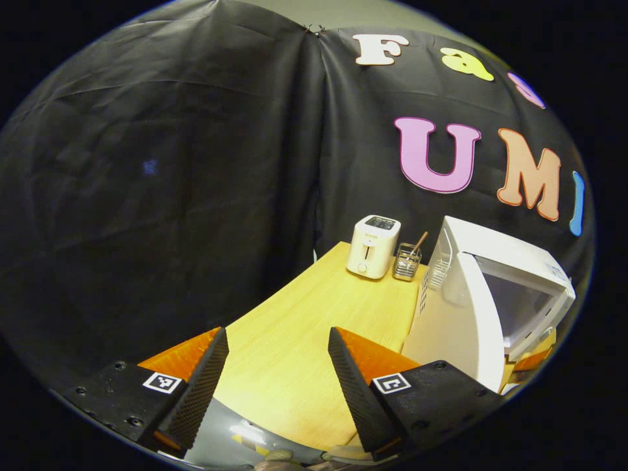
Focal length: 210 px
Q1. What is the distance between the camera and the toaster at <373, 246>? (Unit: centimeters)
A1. 56.0 cm

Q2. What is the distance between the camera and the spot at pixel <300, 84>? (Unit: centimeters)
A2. 61.5 cm

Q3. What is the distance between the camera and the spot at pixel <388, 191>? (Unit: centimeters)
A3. 74.7 cm

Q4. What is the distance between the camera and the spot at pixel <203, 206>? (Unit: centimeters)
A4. 43.0 cm

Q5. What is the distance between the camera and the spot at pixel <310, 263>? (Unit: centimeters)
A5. 96.6 cm

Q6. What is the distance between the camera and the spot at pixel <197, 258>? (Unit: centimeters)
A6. 44.6 cm

